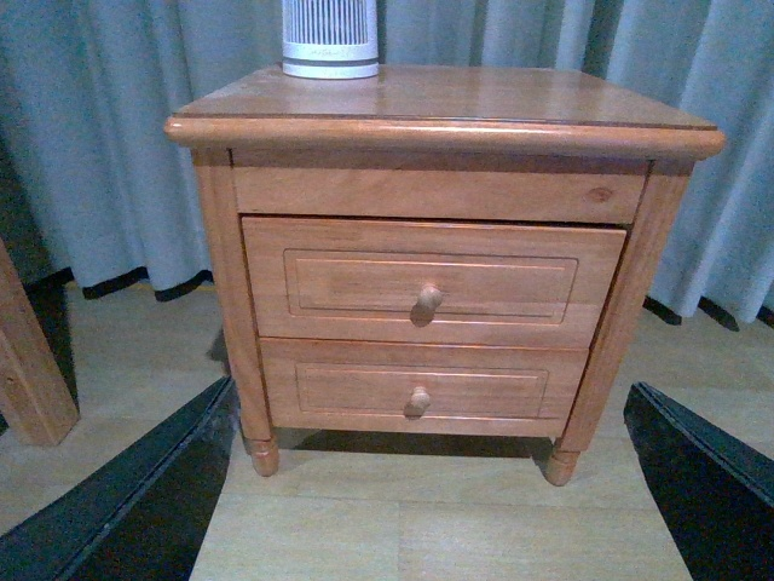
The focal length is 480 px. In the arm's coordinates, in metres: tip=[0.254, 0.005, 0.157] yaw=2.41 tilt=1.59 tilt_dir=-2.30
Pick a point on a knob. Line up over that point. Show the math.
Knob: at (428, 299)
Spot straight below the gripper: below the picture
Error right in the picture ≈ 0.041 m
Error up in the picture ≈ 0.348 m
Picture right, in the arm's axes = (cos(yaw), sin(yaw)) = (cos(2.41), sin(2.41)) = (-0.744, 0.668)
Picture up, in the arm's axes = (-sin(yaw), cos(yaw)) = (-0.668, -0.744)
Move = error right × picture right + error up × picture up = 0.041 × (-0.744, 0.668) + 0.348 × (-0.668, -0.744) = (-0.263, -0.232) m
Target = tip + move = (0.254, 0.005) + (-0.263, -0.232) = (-0.009, -0.227) m
Length of the move = √((-0.263)² + (-0.232)²) = 0.351 m
Lined up already (within 0.02 m)? 0.351 ≥ 0.02, so no
